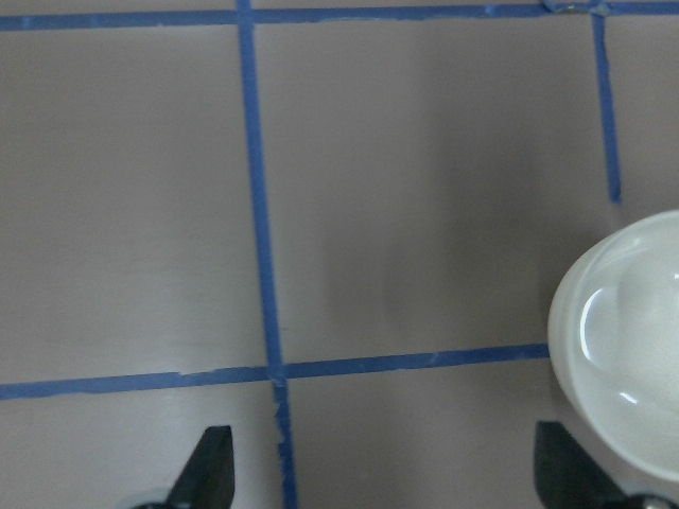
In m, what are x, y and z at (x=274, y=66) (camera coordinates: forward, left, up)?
(0.328, 0.045, 0.127)

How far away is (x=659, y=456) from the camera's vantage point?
0.940 feet

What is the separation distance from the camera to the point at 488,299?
0.335 m

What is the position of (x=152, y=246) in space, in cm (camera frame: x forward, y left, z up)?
(32.1, 12.4, 0.7)

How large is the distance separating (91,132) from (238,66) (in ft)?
0.343

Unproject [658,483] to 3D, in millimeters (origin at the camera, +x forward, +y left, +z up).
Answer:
(342, -221, -159)

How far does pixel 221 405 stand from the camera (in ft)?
1.058

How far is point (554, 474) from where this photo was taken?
13.0cm

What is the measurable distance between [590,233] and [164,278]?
0.951 ft

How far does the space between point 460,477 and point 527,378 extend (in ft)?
0.266

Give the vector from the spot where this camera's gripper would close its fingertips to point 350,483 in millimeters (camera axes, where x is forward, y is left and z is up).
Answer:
(167, 7, -93)

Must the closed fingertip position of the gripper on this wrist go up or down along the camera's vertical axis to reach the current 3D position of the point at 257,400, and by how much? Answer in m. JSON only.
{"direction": "down", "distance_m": 0.037}

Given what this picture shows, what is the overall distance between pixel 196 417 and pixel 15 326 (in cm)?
13.0

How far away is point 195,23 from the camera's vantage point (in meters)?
0.325

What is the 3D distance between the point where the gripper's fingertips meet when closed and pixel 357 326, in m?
0.169

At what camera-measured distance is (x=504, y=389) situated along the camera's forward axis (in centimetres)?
33.4

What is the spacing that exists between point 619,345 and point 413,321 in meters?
0.143

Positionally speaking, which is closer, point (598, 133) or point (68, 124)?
point (68, 124)

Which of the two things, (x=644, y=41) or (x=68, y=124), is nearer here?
(x=68, y=124)

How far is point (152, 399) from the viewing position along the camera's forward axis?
1.049ft

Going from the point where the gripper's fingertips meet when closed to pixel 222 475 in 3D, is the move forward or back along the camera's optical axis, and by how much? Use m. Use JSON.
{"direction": "back", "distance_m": 0.027}

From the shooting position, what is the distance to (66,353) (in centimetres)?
31.7

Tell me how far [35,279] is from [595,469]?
32.8 centimetres

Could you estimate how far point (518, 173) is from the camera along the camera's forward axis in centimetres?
33.7
